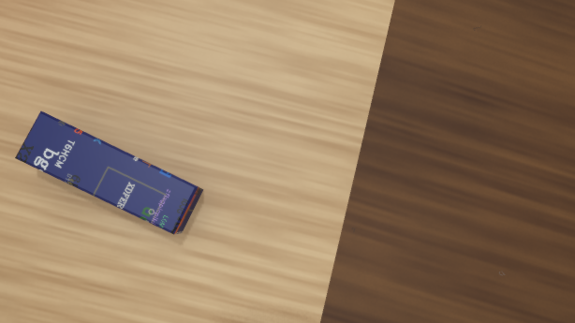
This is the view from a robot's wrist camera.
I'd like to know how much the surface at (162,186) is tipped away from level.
0°
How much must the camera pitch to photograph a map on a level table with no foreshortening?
8°
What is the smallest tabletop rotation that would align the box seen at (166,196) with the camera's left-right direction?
26°
